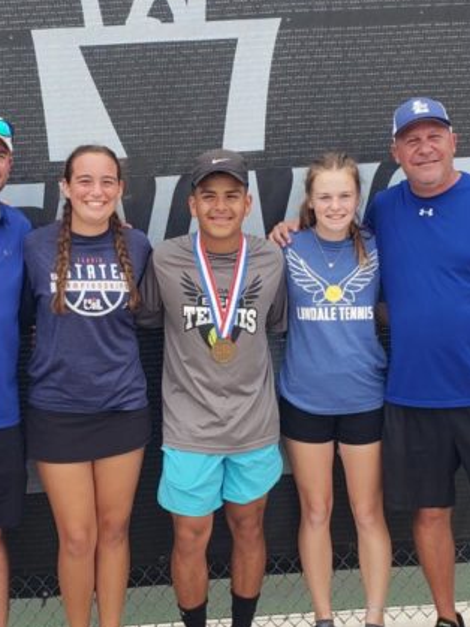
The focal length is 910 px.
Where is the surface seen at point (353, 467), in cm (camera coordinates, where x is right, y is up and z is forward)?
(41, -54, 320)

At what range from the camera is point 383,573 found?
3.28 meters

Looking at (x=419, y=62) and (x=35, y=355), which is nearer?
(x=35, y=355)

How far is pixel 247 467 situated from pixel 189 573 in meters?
0.43

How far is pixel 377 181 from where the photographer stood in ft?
11.7

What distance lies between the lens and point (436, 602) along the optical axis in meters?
3.27

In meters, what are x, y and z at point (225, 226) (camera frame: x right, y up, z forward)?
(-0.04, 0.28, 2.95)

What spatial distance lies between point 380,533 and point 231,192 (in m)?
1.31

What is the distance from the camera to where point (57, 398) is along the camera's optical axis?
2.89 metres

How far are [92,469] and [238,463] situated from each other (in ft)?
1.60

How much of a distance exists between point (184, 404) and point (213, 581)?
1.27 m

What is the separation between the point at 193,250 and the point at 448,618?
1.58 m

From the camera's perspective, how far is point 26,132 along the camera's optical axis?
3.34 metres

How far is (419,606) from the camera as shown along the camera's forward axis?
3.68 meters

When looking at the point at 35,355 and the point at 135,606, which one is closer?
the point at 35,355

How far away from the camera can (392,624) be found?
355cm

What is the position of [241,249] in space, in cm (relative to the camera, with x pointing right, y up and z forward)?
(2, 21, 299)

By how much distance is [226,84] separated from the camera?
3.43 meters

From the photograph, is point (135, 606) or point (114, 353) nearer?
point (114, 353)

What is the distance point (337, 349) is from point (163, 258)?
0.66 meters

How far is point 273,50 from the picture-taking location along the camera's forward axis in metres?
3.44
